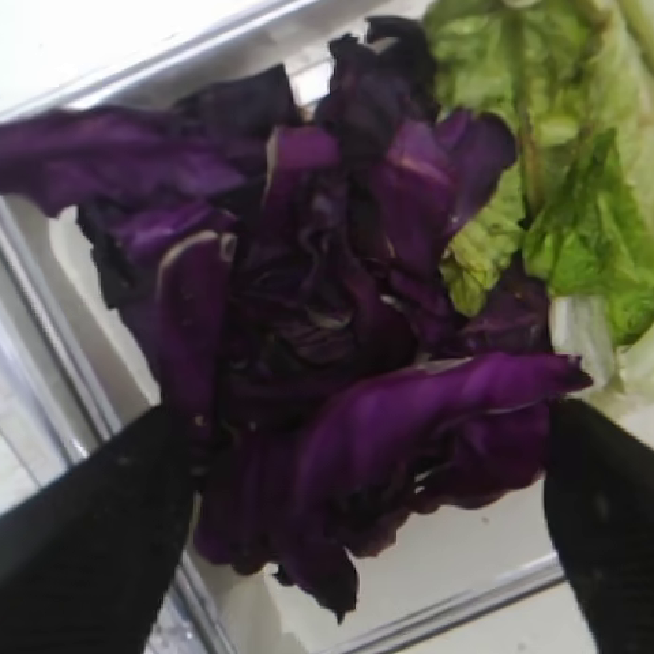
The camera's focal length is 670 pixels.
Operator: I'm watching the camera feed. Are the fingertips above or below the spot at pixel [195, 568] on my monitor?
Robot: above
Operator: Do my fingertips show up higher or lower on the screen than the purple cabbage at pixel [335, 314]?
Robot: lower
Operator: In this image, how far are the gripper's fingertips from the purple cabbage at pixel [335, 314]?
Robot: 5.0 cm
